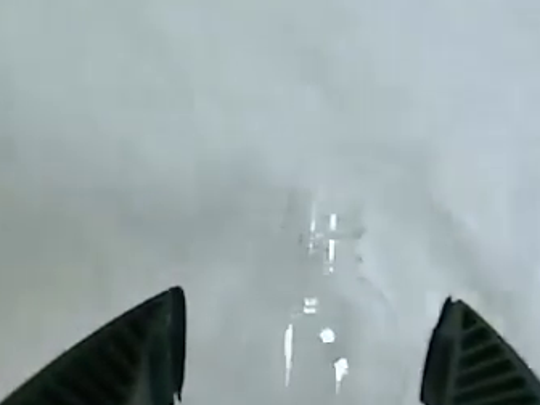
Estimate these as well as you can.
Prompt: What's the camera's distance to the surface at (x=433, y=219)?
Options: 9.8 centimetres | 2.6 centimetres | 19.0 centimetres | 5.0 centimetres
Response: 19.0 centimetres

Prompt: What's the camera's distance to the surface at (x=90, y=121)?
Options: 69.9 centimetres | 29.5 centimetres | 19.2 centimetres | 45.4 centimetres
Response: 19.2 centimetres

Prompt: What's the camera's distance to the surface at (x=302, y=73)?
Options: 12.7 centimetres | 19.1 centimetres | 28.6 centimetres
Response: 19.1 centimetres

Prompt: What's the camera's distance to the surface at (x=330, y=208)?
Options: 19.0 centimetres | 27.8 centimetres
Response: 19.0 centimetres

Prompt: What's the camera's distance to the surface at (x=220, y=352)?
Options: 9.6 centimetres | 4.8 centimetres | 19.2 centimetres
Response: 19.2 centimetres

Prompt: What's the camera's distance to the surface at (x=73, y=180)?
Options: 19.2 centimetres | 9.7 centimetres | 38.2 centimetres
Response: 19.2 centimetres

